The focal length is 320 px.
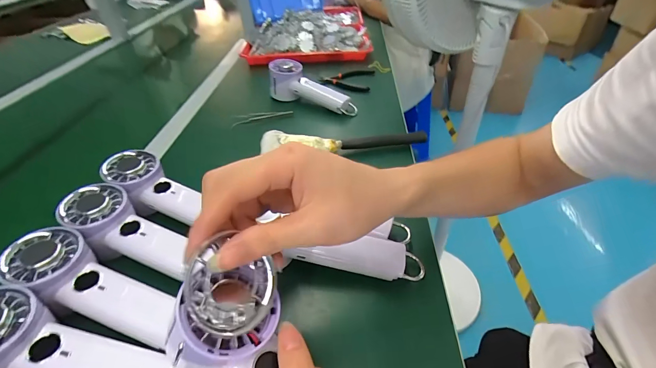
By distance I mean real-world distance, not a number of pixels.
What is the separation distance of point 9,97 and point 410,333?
3.318ft

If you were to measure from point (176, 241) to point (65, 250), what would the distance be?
9.3 cm

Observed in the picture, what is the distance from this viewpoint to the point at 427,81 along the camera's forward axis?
1453mm

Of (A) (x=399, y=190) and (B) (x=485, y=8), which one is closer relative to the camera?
(A) (x=399, y=190)

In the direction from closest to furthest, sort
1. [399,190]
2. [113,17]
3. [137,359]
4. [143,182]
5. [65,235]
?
[399,190] → [137,359] → [65,235] → [143,182] → [113,17]

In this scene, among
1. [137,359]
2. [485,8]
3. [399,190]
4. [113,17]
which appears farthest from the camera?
[113,17]

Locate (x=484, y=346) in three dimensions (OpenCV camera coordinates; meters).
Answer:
(0.189, 0.197, 0.394)

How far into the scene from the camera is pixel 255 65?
0.791 meters

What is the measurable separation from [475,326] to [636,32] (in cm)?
213.6

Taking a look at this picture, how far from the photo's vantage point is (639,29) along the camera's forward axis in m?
1.947

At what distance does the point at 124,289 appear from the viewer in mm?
294

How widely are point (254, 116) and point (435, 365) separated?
18.65 inches

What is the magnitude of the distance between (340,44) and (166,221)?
645 millimetres

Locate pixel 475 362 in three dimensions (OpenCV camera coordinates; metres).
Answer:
(0.176, 0.214, 0.389)

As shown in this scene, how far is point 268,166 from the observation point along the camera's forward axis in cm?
18.5

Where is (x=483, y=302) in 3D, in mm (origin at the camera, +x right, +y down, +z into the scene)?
(499, 383, 1045)

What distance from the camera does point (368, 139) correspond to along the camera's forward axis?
1.651 ft

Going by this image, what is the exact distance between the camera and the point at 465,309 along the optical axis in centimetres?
103.8

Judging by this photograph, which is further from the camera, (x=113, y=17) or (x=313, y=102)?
(x=113, y=17)

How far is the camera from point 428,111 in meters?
1.588

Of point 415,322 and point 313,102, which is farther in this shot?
point 313,102

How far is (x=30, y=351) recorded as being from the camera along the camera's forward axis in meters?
0.244

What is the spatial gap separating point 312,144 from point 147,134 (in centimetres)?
137.6
